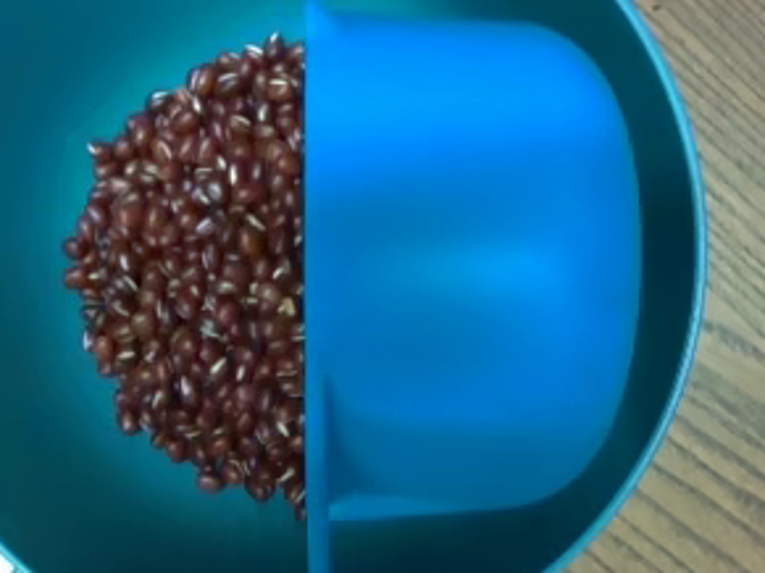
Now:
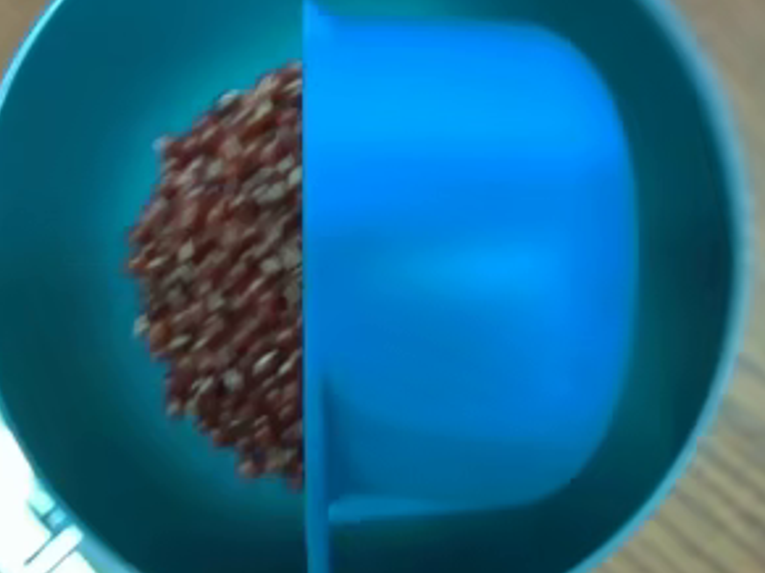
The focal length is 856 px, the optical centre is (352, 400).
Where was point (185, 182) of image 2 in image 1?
[121, 188]
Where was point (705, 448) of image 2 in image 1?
[691, 424]
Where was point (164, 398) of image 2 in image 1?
[117, 414]
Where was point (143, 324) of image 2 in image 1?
[89, 340]
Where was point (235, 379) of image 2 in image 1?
[187, 390]
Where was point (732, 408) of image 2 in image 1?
[715, 381]
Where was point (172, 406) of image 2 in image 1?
[126, 422]
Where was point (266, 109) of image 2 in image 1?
[196, 105]
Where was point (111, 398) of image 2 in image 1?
[58, 419]
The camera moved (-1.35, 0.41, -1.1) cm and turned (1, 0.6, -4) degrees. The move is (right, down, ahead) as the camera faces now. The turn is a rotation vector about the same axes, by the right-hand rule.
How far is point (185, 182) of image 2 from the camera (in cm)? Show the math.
Same point in image 1: (121, 188)
Lens distortion: small
With the camera's turn undone = (121, 188) rotated by (-1, -0.6, 4) degrees = (127, 187)
Disparity in x = 127 - 185 = -58 px
Pixels from centre = 127 - 352 = -225 px
Depth = (focal length · move right - pixels from centre · move ahead) / disparity = (856 · (-1.35) - (-225) · (-1.1)) / (-58) = (-1155.6 - 247.5) / (-58) = -1403.1 / (-58) = 24.2 cm
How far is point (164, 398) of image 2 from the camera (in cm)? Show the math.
Same point in image 1: (117, 414)
Lens distortion: small
With the camera's turn undone = (117, 414) rotated by (-1, -0.6, 4) degrees = (106, 412)
Disparity in x = 106 - 164 = -58 px
Pixels from centre = 106 - 352 = -246 px
Depth = (focal length · move right - pixels from centre · move ahead) / disparity = (856 · (-1.35) - (-246) · (-1.1)) / (-58) = (-1155.6 - 270.6) / (-58) = -1426.2 / (-58) = 24.6 cm
